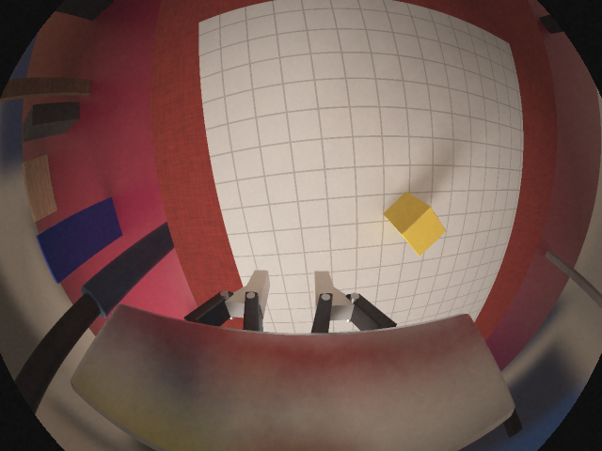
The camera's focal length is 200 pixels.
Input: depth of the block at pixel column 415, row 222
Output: 12.5cm.
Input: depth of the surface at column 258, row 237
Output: 18.4cm.
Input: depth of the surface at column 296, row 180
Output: 16.2cm.
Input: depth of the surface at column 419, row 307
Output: 21.3cm.
